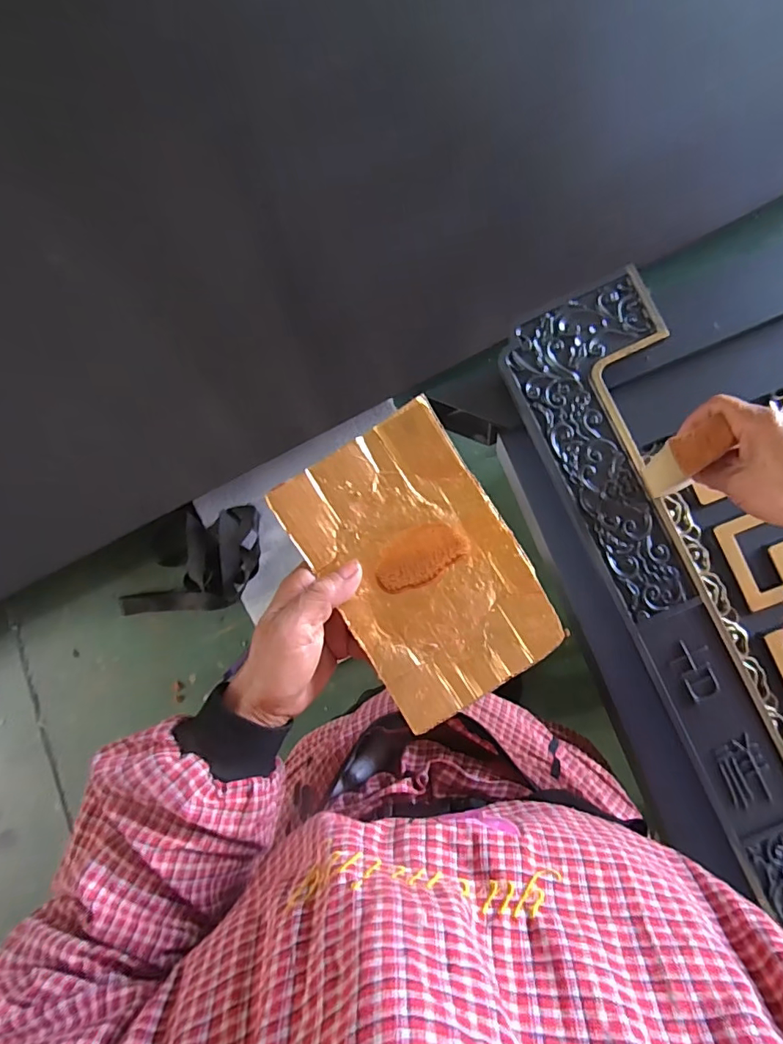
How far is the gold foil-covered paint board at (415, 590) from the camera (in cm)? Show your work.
Opposite edges: (341, 447), (497, 691)
Real size ≈ 17.0 cm
Size in pixels = √((497 − 341)² + (691 − 447)²) = 290 px
Focal length ≈ 510 px
Depth = focal length × real size ÷ size in pixels = 510 × 17.0 ÷ 290 = 29.9 cm
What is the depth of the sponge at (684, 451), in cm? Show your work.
Opposite edges: (646, 488), (728, 424)
Real size ≈ 8.1 cm
Size in pixels = √((728 − 646)² + (488 − 424)²) = 104 px
Depth = focal length × real size ÷ size in pixels = 510 × 8.1 ÷ 104 = 39.7 cm
